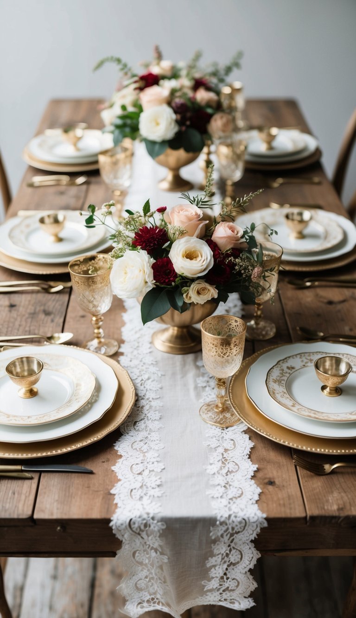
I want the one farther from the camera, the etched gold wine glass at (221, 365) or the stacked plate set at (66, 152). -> The stacked plate set.
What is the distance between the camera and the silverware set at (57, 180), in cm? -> Approximately 268.0 centimeters.
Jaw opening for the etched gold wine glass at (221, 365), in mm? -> Approximately 68 millimeters.
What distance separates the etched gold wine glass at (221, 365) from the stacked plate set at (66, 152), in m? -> Approximately 1.250 meters.
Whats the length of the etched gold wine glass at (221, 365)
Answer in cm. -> Approximately 21.1 centimeters.
